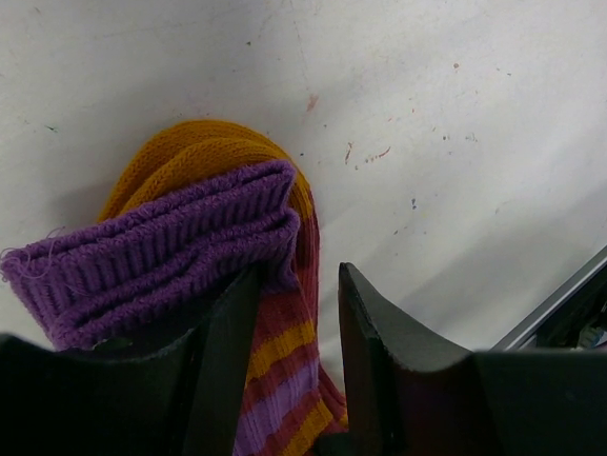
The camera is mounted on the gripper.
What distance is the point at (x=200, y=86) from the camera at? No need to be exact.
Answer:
I'd say 12 cm.
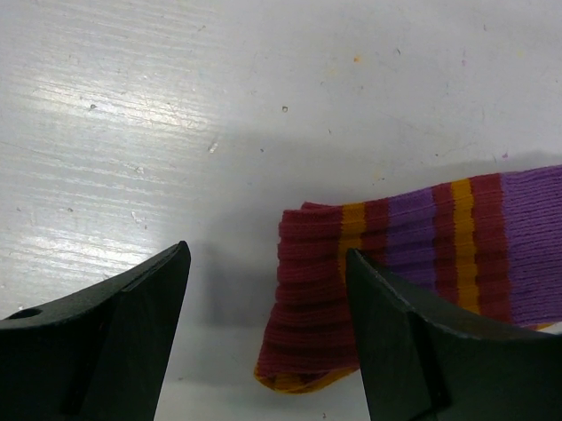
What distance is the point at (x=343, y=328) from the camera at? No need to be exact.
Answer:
I'd say 16 cm.
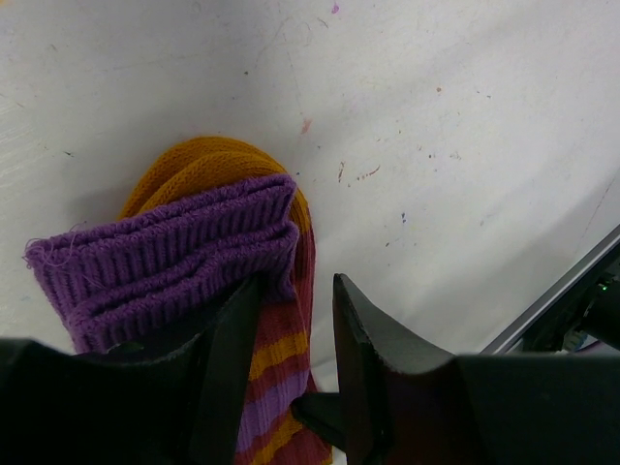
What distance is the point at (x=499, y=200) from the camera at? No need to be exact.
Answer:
I'd say 24 cm.
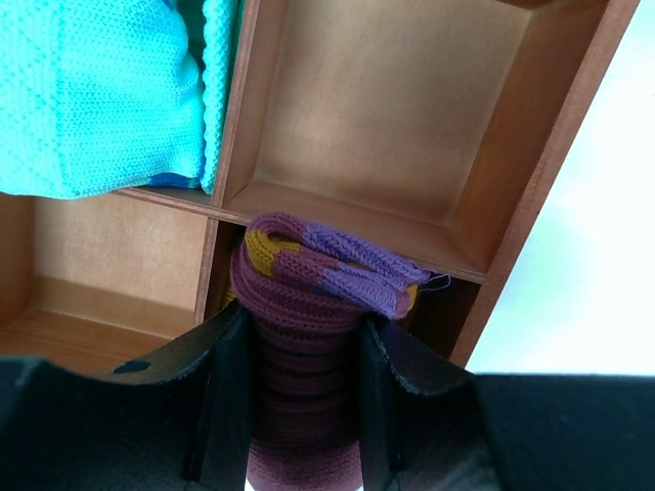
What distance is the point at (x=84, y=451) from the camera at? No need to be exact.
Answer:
I'd say 4 cm.
